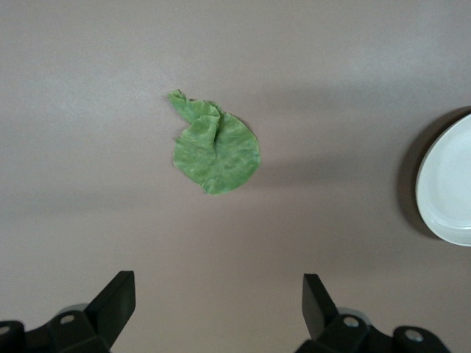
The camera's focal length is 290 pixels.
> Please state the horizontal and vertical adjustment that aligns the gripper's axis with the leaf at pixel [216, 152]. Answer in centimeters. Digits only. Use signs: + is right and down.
-1.8, -7.9
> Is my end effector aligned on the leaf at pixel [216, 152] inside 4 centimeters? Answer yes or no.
No
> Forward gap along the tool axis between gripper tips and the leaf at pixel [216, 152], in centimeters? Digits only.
22.0
